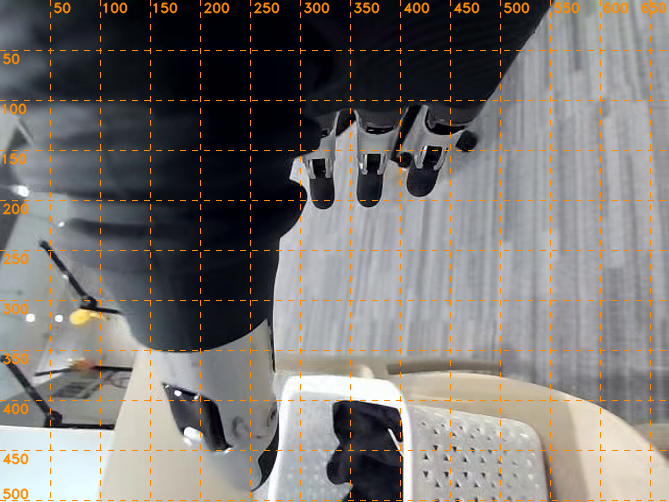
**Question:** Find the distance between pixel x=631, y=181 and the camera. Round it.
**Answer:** Around 56 centimetres.

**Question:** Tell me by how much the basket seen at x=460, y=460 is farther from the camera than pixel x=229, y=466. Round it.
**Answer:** Around 18 centimetres.

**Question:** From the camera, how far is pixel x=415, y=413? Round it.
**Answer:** Around 27 centimetres.

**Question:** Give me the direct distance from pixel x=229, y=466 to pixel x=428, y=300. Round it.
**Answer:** Around 94 centimetres.

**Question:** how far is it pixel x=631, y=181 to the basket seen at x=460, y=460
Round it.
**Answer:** Around 62 centimetres.

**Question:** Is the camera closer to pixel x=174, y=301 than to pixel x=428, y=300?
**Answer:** Yes.

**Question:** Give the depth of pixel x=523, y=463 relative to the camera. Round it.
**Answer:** Around 25 centimetres.

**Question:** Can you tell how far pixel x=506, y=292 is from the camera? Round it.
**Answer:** Around 73 centimetres.

